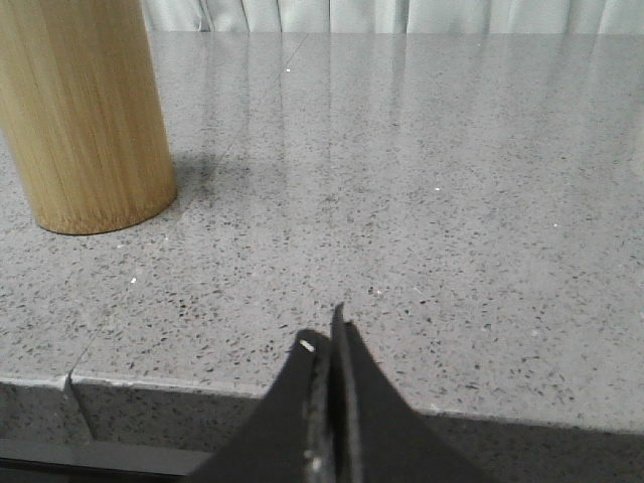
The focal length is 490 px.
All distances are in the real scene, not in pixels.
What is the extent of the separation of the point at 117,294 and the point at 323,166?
0.164m

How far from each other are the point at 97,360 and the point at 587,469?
18.4 cm

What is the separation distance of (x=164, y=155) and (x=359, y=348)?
22.3 centimetres

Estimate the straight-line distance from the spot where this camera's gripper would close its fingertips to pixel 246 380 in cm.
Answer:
7.8

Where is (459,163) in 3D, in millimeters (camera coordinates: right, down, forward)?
(96, -45, 339)

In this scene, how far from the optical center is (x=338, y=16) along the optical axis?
703 millimetres

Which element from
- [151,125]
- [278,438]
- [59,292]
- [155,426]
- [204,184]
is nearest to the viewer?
[278,438]

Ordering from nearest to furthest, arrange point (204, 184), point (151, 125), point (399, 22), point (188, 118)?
point (151, 125)
point (204, 184)
point (188, 118)
point (399, 22)

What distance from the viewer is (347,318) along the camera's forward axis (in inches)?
8.35

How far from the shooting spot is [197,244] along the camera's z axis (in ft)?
0.857

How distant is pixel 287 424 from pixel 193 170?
0.928ft

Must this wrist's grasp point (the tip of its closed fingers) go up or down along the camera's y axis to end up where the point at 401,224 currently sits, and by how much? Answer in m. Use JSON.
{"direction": "up", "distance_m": 0.035}

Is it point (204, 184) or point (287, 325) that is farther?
point (204, 184)

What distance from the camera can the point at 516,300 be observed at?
0.721ft

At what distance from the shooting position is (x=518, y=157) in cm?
34.5

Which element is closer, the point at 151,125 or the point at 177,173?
the point at 151,125

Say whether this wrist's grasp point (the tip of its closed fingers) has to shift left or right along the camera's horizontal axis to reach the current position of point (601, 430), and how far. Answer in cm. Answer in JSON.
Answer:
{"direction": "right", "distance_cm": 9.1}

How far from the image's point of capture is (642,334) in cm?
20.1

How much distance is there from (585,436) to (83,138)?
24.6cm

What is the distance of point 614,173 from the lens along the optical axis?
322mm

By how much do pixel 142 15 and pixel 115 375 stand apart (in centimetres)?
17.7

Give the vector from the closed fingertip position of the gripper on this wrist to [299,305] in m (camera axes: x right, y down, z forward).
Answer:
(-0.012, 0.001, 0.103)

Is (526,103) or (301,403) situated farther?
(526,103)

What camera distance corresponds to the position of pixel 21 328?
0.692 ft

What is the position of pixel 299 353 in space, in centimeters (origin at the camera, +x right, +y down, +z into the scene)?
(-0.4, 2.5, 9.8)

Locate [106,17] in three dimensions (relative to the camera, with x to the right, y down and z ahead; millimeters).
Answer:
(-97, -97, 228)

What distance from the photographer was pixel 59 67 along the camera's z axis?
0.225 metres
